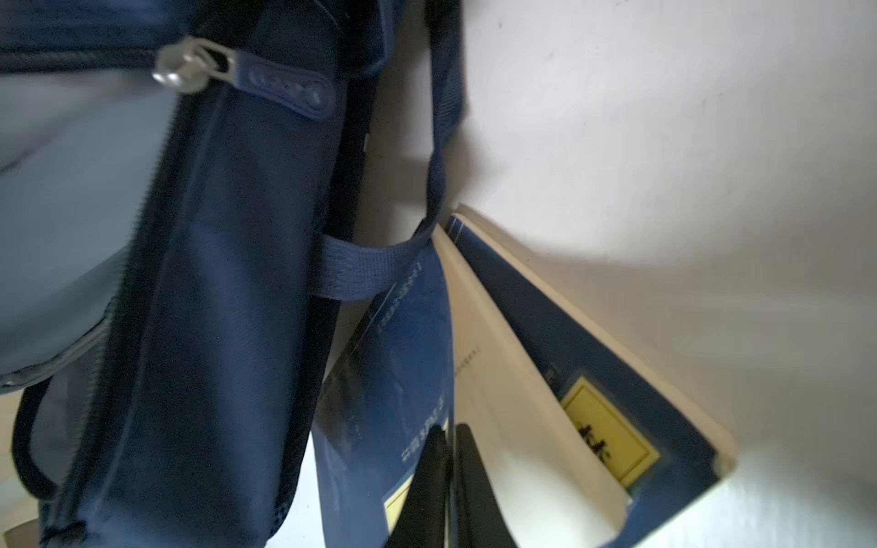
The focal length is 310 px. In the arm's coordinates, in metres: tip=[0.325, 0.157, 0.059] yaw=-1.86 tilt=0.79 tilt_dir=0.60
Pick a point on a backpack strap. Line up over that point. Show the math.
Backpack strap: at (354, 271)
Where the gripper would land: (499, 406)
Gap right in the picture ≈ -0.056 m
Gap up in the picture ≈ 0.050 m
Picture right, in the arm's axes = (cos(yaw), sin(yaw)) = (cos(-1.86), sin(-1.86)) = (-0.285, -0.958)
Picture up, in the arm's axes = (-sin(yaw), cos(yaw)) = (0.958, -0.285)
Move = gap right × picture right + gap up × picture up = -0.056 × (-0.285, -0.958) + 0.050 × (0.958, -0.285) = (0.064, 0.039) m
Target = tip + move = (0.325, 0.157) + (0.064, 0.039) = (0.389, 0.196) m
Length of the move = √(0.064² + 0.039²) = 0.075 m
Lined up before moving (within 0.02 m)? 0.075 ≥ 0.02, so no
